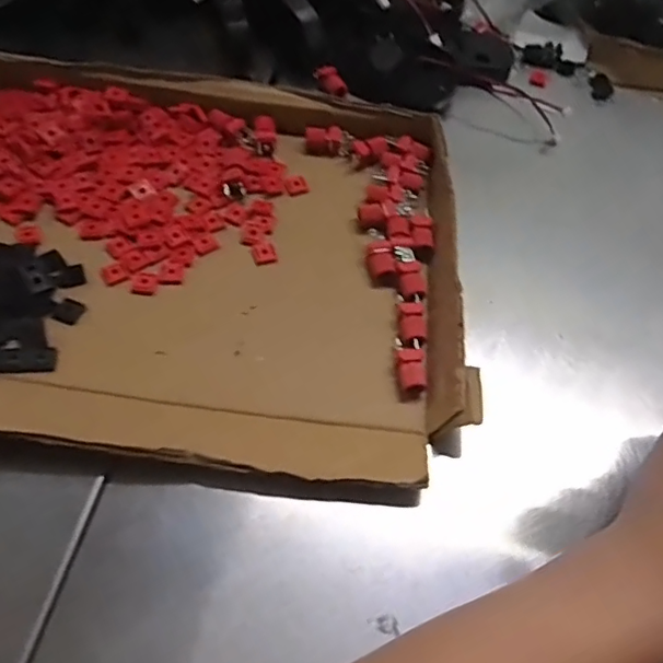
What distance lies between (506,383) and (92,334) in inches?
13.82

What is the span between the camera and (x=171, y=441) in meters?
0.306

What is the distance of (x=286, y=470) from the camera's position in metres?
0.299

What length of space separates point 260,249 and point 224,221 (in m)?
0.032

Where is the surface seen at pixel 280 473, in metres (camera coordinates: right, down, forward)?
(-0.024, 0.068, 0.298)

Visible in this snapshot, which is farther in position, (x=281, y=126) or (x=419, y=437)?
(x=281, y=126)

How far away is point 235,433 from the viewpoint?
1.029 ft

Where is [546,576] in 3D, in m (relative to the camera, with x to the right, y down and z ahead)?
(0.083, 0.094, 0.236)

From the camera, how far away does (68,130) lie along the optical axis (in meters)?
0.411

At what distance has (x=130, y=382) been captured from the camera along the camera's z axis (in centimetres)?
32.9

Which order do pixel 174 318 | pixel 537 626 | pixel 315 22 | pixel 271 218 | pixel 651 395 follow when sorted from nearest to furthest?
pixel 537 626 < pixel 174 318 < pixel 271 218 < pixel 315 22 < pixel 651 395

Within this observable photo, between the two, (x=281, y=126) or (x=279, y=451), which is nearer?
(x=279, y=451)

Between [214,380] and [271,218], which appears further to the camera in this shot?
[271,218]

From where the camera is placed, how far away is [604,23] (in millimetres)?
546

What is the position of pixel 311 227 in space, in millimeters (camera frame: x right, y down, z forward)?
(-13, -67, 402)

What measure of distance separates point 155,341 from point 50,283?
0.069m

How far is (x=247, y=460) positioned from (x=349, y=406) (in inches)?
2.50

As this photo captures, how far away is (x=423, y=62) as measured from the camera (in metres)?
0.473

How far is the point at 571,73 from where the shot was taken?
0.521m

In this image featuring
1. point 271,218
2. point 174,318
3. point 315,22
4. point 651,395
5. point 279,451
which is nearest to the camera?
point 279,451

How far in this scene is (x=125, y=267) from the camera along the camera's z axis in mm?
367

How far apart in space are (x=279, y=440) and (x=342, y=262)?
12.6 cm

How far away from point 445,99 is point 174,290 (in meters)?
0.267
